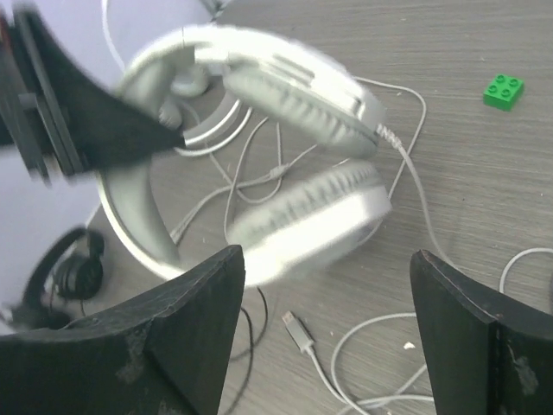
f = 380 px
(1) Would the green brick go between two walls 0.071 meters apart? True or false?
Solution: True
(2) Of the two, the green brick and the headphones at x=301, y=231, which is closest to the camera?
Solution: The headphones is nearer the lens.
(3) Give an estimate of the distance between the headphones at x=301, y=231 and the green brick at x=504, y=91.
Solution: 0.325 meters
